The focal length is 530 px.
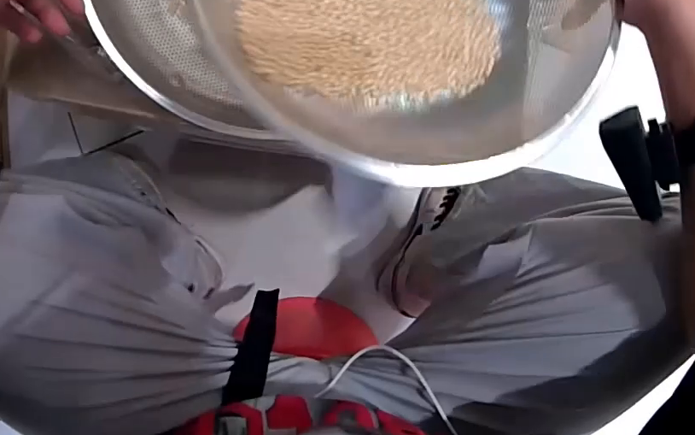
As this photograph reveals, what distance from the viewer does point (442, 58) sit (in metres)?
0.355

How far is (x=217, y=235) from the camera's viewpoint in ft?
2.552

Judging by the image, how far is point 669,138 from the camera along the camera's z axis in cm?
27.1

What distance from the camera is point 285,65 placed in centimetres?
33.2

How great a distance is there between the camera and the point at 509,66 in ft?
1.186

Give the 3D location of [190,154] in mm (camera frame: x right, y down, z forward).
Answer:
(-231, -90, 747)

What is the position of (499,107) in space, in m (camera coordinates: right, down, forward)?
(0.105, -0.073, 0.344)

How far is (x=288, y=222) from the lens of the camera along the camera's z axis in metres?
0.789

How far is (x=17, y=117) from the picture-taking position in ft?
2.355

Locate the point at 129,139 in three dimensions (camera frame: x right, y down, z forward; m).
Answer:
(-0.327, -0.111, 0.732)

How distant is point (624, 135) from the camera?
287 millimetres

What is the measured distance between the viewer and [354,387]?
1.564 ft
